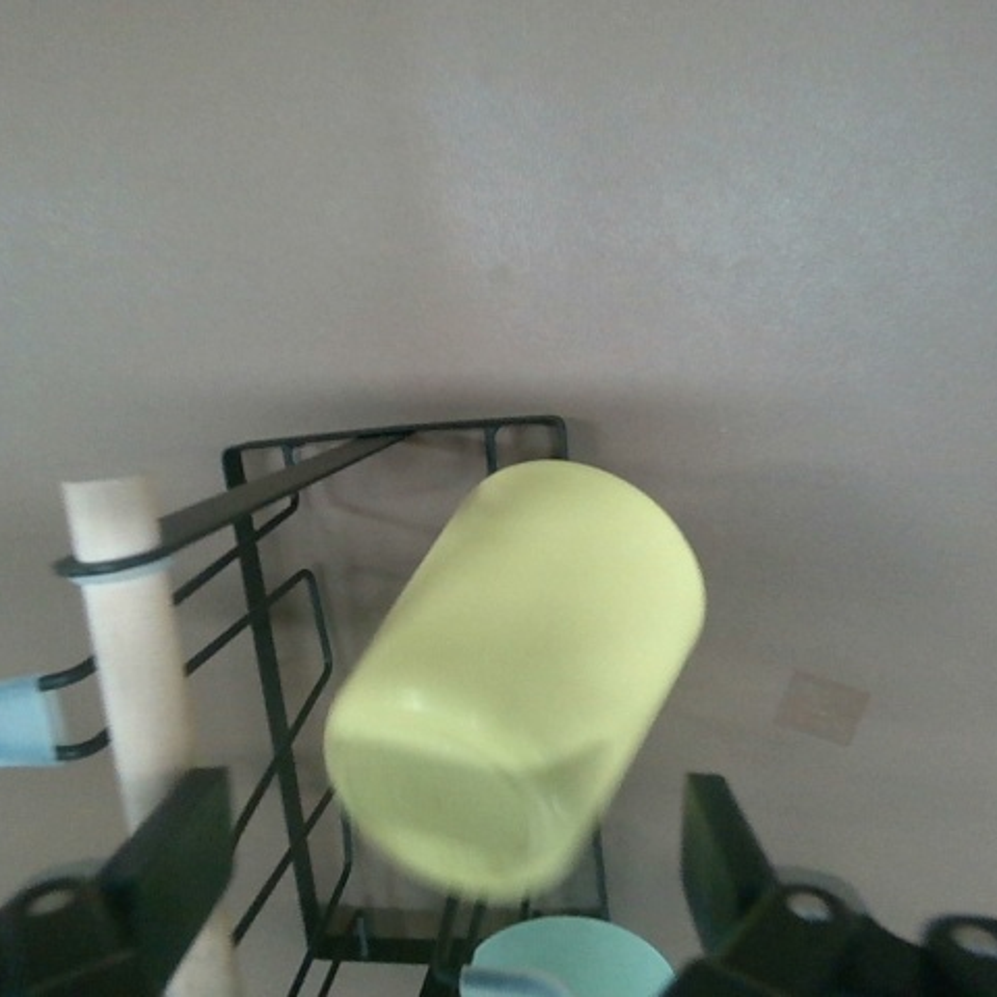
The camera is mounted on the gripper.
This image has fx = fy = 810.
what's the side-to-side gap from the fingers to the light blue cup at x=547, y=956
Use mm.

About 23 millimetres right, I think.

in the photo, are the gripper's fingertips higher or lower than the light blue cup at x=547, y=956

In the photo, the gripper's fingertips appear higher than the light blue cup at x=547, y=956.

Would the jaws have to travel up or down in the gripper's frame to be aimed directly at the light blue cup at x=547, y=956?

Shift down.

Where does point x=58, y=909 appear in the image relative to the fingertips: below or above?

Point x=58, y=909 appears below the fingertips in the image.

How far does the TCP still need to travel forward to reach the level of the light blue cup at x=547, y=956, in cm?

Approximately 13.0 centimetres.

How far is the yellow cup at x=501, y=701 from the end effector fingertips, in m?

About 0.024 metres straight-line.

